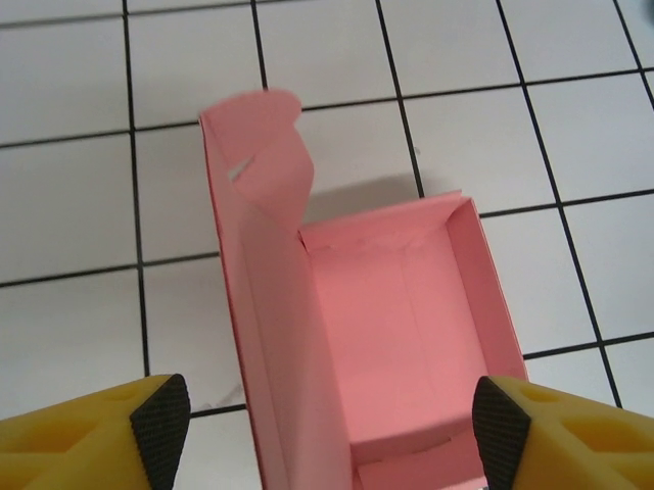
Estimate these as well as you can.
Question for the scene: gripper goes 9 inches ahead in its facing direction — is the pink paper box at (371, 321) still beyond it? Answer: no
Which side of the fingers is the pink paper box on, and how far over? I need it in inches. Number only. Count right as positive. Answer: 1.1
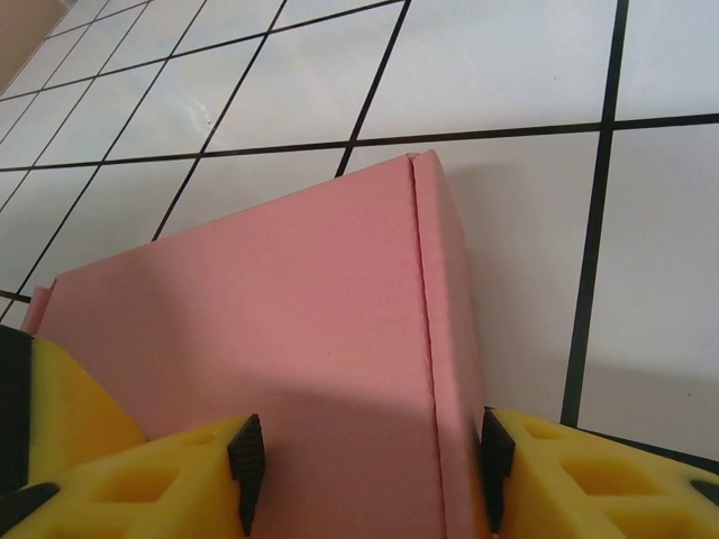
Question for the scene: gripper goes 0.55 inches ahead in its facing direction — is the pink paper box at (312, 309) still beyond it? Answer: yes
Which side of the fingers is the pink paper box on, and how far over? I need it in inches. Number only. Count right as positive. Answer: -0.5
